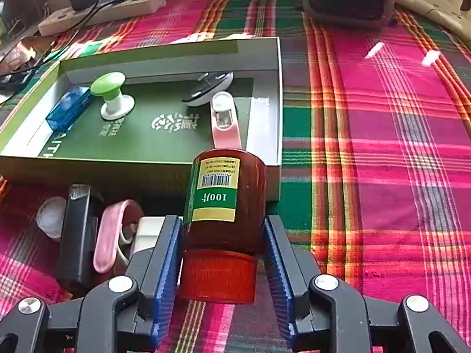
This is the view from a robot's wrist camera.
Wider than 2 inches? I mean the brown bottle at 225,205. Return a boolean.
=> false
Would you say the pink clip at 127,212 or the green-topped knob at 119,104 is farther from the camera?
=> The green-topped knob is the farther one.
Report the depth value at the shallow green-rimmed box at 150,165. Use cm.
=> 17.7 centimetres.
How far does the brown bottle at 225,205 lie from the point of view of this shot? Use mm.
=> Around 106 millimetres.
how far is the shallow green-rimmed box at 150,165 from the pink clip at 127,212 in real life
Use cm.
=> It comes to 3.2 centimetres.
